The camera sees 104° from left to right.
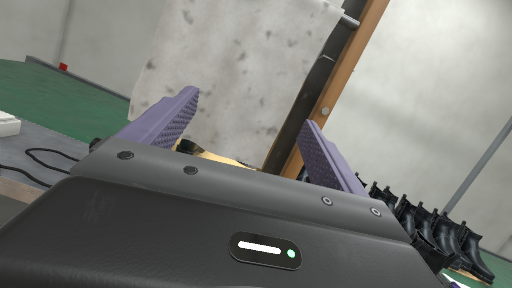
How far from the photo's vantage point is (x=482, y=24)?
155.8 centimetres

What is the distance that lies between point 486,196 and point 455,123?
0.847 meters

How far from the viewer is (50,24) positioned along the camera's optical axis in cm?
139.0

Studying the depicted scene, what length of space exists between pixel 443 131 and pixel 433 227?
3.737 ft

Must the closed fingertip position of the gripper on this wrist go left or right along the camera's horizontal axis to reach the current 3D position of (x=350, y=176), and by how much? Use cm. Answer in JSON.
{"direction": "right", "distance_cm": 5.9}

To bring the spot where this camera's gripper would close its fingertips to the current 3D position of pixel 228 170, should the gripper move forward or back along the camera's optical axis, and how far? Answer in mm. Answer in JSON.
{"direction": "back", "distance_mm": 111}

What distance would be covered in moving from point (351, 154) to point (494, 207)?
1565mm

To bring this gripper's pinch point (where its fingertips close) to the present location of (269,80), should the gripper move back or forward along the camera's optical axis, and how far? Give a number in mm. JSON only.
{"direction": "forward", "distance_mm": 51}

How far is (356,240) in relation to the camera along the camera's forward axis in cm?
6.2

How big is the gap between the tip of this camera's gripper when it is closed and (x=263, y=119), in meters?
0.066

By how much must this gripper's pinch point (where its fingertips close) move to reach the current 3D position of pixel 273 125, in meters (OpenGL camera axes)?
(0.026, -0.003, -0.066)

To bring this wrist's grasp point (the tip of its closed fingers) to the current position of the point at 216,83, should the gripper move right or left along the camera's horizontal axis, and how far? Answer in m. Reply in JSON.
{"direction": "left", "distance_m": 0.042}

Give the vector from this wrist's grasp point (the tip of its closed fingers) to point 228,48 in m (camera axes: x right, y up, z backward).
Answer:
(-0.027, 0.082, -0.043)

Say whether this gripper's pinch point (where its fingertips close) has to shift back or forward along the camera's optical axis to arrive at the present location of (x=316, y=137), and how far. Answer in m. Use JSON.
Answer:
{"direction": "back", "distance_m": 0.030}

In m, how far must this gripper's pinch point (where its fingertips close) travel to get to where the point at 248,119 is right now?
0.064

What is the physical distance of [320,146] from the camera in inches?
5.64

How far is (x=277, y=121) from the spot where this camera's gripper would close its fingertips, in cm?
7.1

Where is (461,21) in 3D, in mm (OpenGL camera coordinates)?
(1575, 939, -1549)

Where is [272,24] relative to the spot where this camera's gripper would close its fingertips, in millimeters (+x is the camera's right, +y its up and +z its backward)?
(22, 103, -34)

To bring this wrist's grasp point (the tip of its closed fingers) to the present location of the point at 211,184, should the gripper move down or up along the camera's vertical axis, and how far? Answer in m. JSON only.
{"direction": "down", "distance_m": 0.039}
